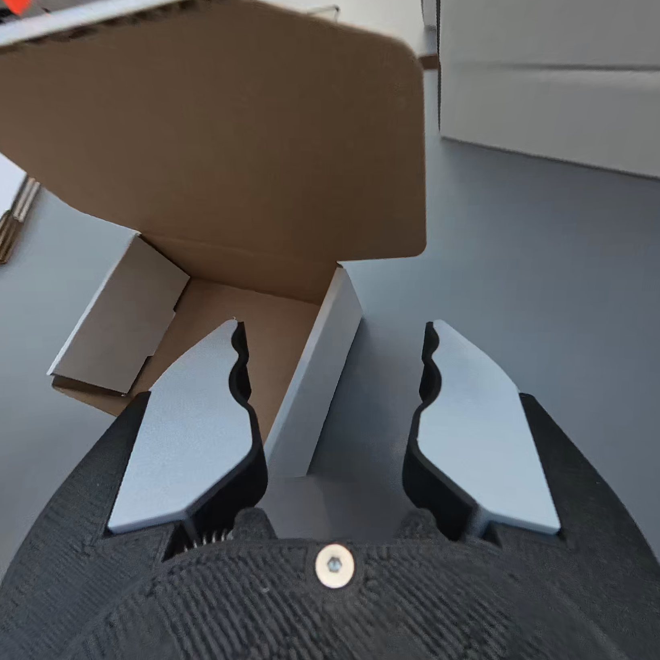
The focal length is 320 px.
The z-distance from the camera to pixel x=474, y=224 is 21 centimetres.
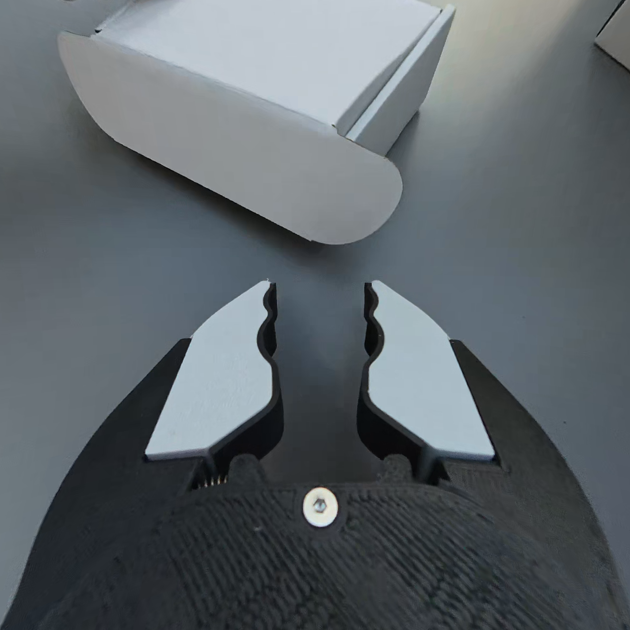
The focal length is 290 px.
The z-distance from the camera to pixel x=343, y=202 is 13 centimetres.
